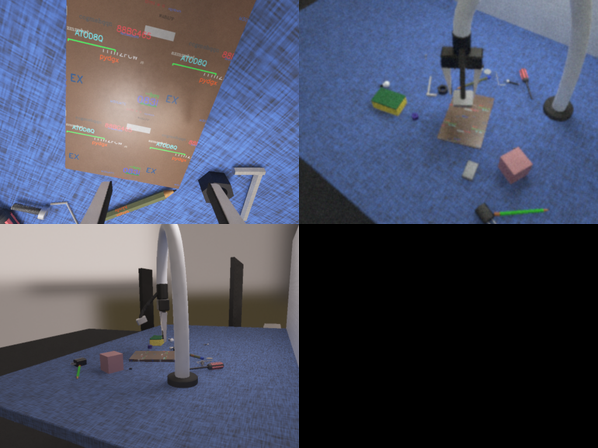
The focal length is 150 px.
Q1. Can you measure the hex key @ (252,186) to the bolt @ (32,210) (inches)? No need to be exact. Format: JSON
A1. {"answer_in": 11}

Q2. How far would I have to move to get from the surface at (132,42) to the pencil @ (139,203) in a straight line (inches)? No need to be exact. Format: JSON
A2. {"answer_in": 7}

Q3. Where along the depth axis is the hex key @ (252,186), counting from the camera (inches)? No need to be exact. Format: JSON
A3. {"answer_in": 7}

Q4. The nut @ (215,179): less than 3 inches from camera? Format: JSON
A4. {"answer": false}

Q5. distance camera the pencil @ (139,203)
[inches] No need to be exact. Format: JSON
A5. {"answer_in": 8}

